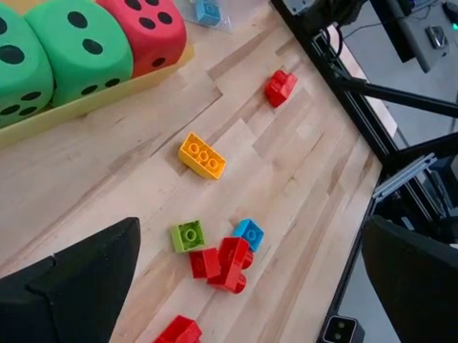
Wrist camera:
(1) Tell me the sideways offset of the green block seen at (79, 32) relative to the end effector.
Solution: Estimate: 14 centimeters left.
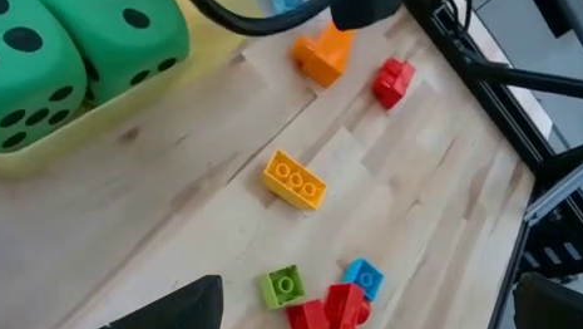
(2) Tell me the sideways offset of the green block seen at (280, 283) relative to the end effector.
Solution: Estimate: 5 centimeters left.
